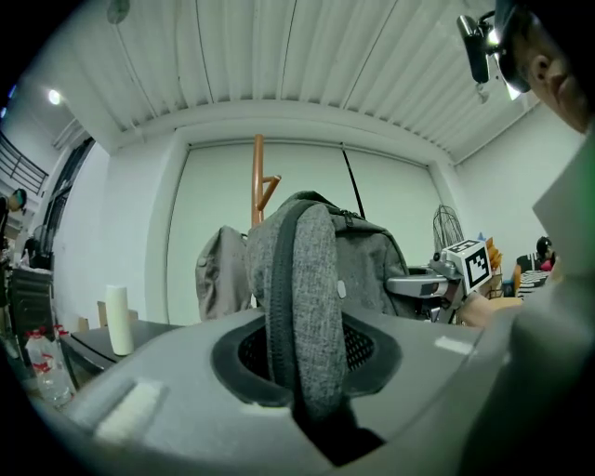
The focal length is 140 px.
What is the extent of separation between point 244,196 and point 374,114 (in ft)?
6.066

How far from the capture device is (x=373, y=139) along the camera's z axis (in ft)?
4.647

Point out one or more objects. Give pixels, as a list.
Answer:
- grey shoulder strap [303,298]

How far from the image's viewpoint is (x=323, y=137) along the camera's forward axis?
137.8 cm

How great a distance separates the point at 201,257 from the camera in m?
0.239

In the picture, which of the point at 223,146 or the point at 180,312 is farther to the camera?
the point at 223,146

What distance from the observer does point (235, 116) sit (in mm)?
1074

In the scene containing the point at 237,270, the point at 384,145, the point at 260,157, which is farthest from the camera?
the point at 384,145

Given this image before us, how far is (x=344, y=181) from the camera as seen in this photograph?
1332 millimetres

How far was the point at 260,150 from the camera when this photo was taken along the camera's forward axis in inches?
16.03

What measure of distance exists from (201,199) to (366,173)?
1708mm

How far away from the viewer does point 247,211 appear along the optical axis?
1095 mm

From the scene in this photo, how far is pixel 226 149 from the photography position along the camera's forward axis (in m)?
1.230

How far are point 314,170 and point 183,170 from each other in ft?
4.353

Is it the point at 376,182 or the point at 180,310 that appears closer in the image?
the point at 180,310

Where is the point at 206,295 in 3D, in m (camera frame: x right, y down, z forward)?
(-0.164, 0.108, 0.214)

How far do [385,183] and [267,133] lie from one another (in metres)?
1.437

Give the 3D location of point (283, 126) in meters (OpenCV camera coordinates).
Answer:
(-0.155, -1.115, 1.221)
